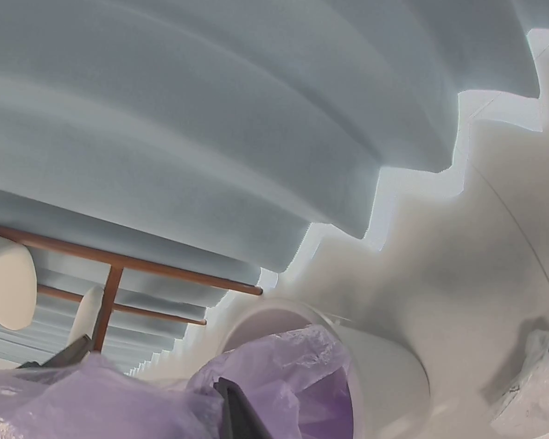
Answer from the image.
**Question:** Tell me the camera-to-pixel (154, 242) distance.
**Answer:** Looks like 47.8 cm.

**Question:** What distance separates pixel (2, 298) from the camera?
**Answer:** About 36.2 cm from the camera.

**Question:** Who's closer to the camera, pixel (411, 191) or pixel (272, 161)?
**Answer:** Pixel (272, 161) is the nearer one.

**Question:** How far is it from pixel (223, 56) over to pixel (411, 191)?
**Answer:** 36.6 cm or so.

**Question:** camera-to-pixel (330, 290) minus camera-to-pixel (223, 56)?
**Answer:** The gap is 21.4 cm.

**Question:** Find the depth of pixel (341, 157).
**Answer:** It's 38.0 cm away.

